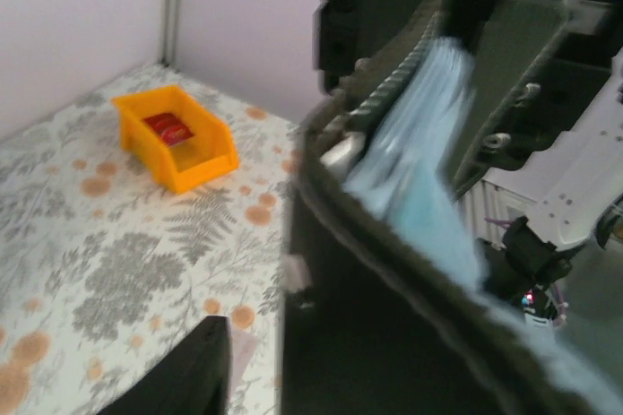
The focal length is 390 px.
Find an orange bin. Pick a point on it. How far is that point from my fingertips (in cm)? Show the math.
Where the fingertips would meet: pixel (297, 339), depth ≈ 9.5 cm
Orange bin: pixel (213, 161), depth ≈ 59.7 cm
Ahead = object depth − fingertip depth = 59.7 − 9.5 = 50.2 cm
Right of the fingertips ≈ -11.9 cm
Down from the fingertips ≈ -9.1 cm
Distance = √(ahead² + right² + down²) = √(50.2² + (-11.9)² + (-9.1)²) = 52.4 cm
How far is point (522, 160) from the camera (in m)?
0.147
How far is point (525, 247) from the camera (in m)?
0.533
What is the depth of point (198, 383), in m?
0.064
